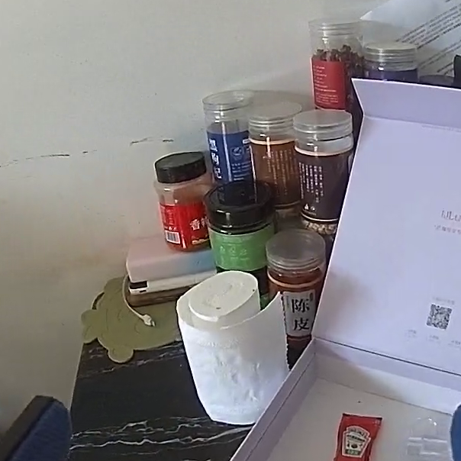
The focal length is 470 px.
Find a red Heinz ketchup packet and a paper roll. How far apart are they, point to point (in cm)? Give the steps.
Red Heinz ketchup packet: pixel (359, 431), depth ≈ 39.9 cm
Paper roll: pixel (236, 362), depth ≈ 38.1 cm
Offset in the image plane ≈ 13.0 cm
Depth offset = 39.9 − 38.1 = 1.8 cm
Total distance = √(offset in the image plane² + depth offset²) = √(13.0² + 1.8²) = 13.1 cm
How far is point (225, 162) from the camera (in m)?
0.52
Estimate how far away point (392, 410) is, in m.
0.42
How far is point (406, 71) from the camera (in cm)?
45.2
